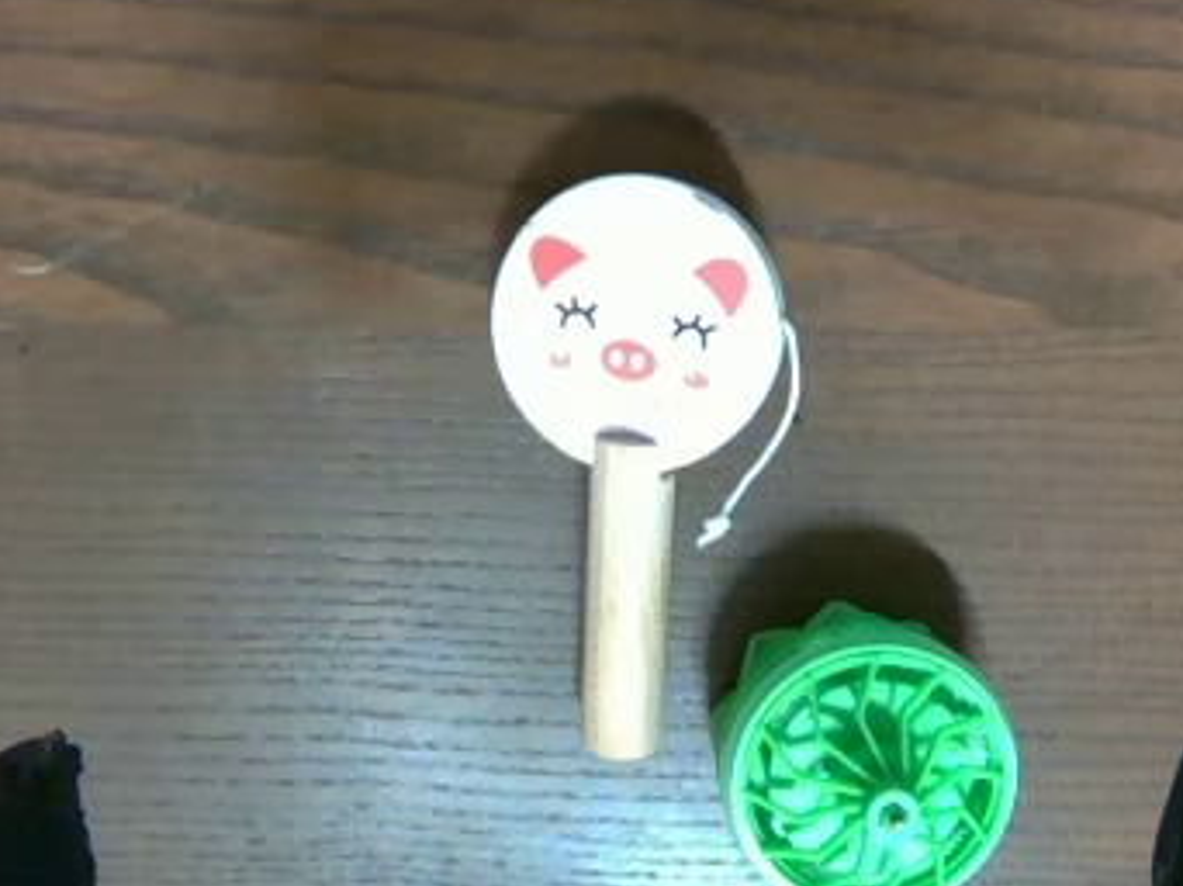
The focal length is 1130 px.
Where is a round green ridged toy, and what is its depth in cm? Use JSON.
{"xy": [863, 735], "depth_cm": 19.0}
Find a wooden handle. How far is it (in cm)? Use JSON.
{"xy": [634, 489], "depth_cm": 19.1}
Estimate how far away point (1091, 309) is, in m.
0.208
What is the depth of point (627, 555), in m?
0.194
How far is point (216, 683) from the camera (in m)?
0.214
